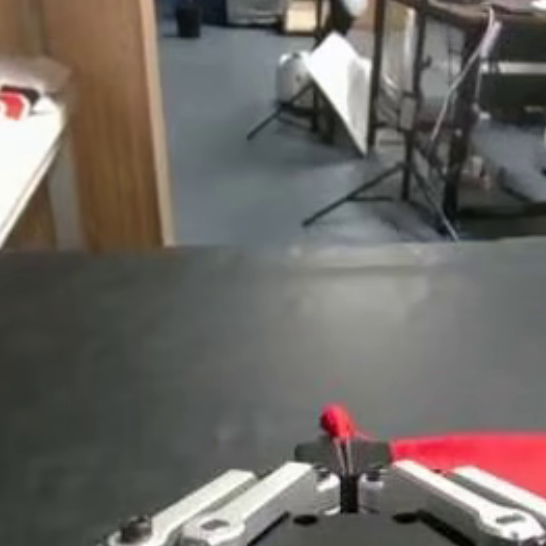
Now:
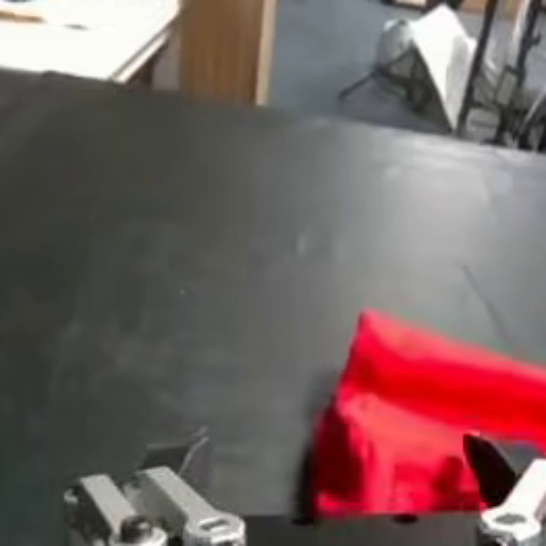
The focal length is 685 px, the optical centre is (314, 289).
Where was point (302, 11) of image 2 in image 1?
[195, 57]
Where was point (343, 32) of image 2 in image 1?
[240, 71]
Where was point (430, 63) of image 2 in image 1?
[330, 95]
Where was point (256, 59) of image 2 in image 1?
[152, 157]
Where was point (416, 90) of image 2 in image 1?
[320, 119]
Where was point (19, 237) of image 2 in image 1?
out of view
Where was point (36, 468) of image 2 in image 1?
out of view
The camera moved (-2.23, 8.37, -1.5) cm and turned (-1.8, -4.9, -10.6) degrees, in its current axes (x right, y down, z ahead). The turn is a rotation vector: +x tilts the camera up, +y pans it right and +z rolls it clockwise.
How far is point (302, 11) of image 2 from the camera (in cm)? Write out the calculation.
Match in image 1: (195, 57)
Lens distortion: small
Corrected for the turn = (195, 57) rotated by (1.8, 4.9, 10.6) degrees = (300, 22)
Parallax in y = 22 - 11 = 11 px
Pixels from centre = 22 - 289 = -267 px
Depth = (focal length × move down - pixels from centre × move ahead) / parallax = (685 × 8.37 - (-267) × (-1.5)) / 11 = (5733.45 - 400.5) / 11 = 5332.95 / 11 = 484.8 cm
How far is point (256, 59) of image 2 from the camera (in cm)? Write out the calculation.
Match in image 1: (152, 157)
Lens distortion: small
Corrected for the turn = (152, 157) rotated by (1.8, 4.9, 10.6) degrees = (240, 115)
Parallax in y = 115 - 59 = 56 px
Pixels from centre = 115 - 289 = -174 px
Depth = (focal length × move down - pixels from centre × move ahead) / parallax = (685 × 8.37 - (-174) × (-1.5)) / 56 = (5733.45 - 261) / 56 = 5472.45 / 56 = 97.7 cm
